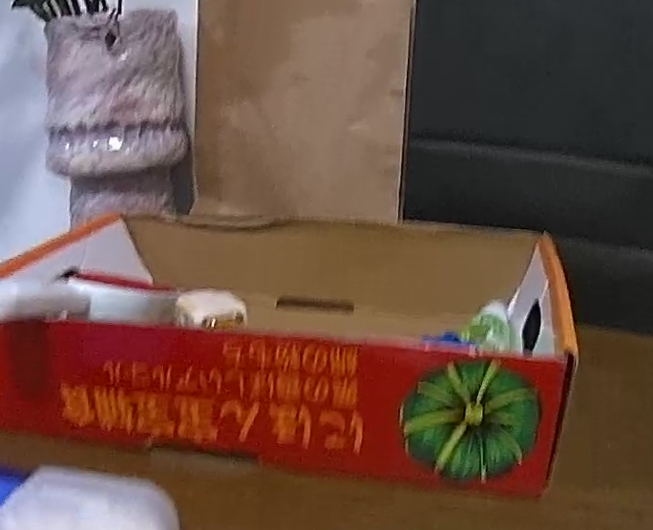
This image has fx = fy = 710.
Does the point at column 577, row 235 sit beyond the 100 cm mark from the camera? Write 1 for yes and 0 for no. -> 0
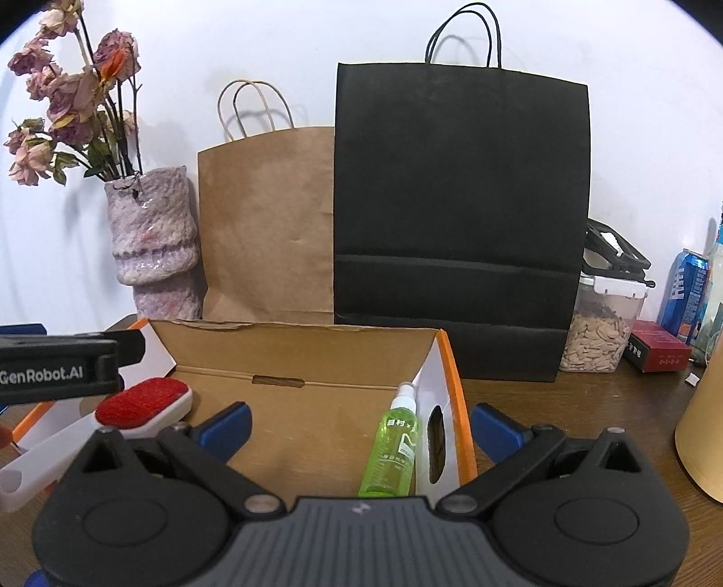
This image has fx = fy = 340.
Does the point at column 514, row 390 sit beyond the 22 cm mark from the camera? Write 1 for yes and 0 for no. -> 1
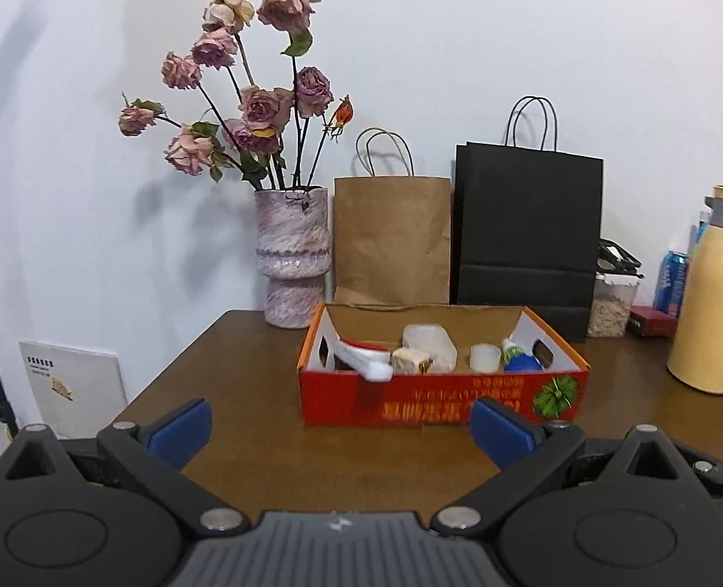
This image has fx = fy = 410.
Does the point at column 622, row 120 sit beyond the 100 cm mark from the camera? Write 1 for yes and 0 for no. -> 0
